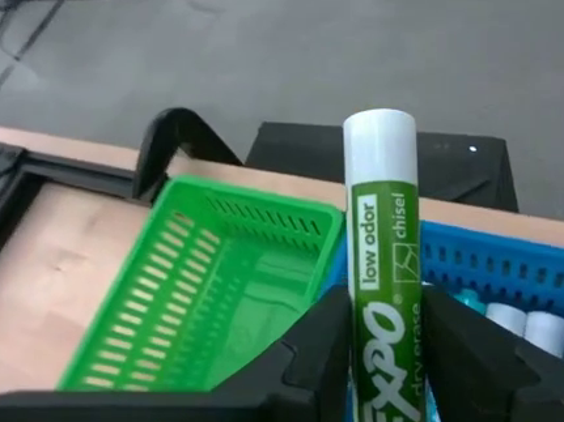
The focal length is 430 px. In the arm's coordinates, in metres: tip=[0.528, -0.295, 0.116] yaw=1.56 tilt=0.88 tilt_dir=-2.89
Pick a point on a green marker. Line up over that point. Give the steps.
Green marker: at (380, 238)
Where the gripper would land: (384, 299)
Offset right in the image ≈ 0.004 m
Offset up in the image ≈ 0.007 m
Image right, in the arm's axes = (cos(yaw), sin(yaw)) = (cos(1.56), sin(1.56)) = (0.011, 1.000)
Image up, in the arm's axes = (-sin(yaw), cos(yaw)) = (-1.000, 0.011)
Move = offset right × image right + offset up × image up = 0.004 × (0.011, 1.000) + 0.007 × (-1.000, 0.011) = (-0.007, 0.004) m
Target = tip + move = (0.528, -0.295) + (-0.007, 0.004) = (0.521, -0.291) m
Distance to move = √((-0.007)² + 0.004²) = 0.008 m
Lined up before the move (within 0.02 m)? 0.008 < 0.02, so yes
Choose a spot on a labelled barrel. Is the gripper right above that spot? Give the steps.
Labelled barrel: at (384, 336)
Where the gripper would land: (384, 299)
Offset right in the image ≈ 0.003 m
Offset up in the image ≈ -0.013 m
Image right, in the arm's axes = (cos(yaw), sin(yaw)) = (cos(1.56), sin(1.56)) = (0.011, 1.000)
Image up, in the arm's axes = (-sin(yaw), cos(yaw)) = (-1.000, 0.011)
Move = offset right × image right + offset up × image up = 0.003 × (0.011, 1.000) + (-0.013) × (-1.000, 0.011) = (0.013, 0.003) m
Target = tip + move = (0.528, -0.295) + (0.013, 0.003) = (0.541, -0.292) m
Distance to move = √(0.013² + 0.003²) = 0.013 m
Lined up (within 0.02 m)? 0.013 < 0.02, so yes
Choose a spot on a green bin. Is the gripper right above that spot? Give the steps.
Green bin: at (206, 297)
Where the gripper would land: (384, 299)
Offset right in the image ≈ -0.137 m
Offset up in the image ≈ 0.050 m
Image right, in the arm's axes = (cos(yaw), sin(yaw)) = (cos(1.56), sin(1.56)) = (0.011, 1.000)
Image up, in the arm's axes = (-sin(yaw), cos(yaw)) = (-1.000, 0.011)
Move = offset right × image right + offset up × image up = -0.137 × (0.011, 1.000) + 0.050 × (-1.000, 0.011) = (-0.052, -0.136) m
Target = tip + move = (0.528, -0.295) + (-0.052, -0.136) = (0.476, -0.431) m
Distance to move = √((-0.052)² + (-0.136)²) = 0.146 m
Lined up (within 0.02 m)? 0.146 ≥ 0.02, so no
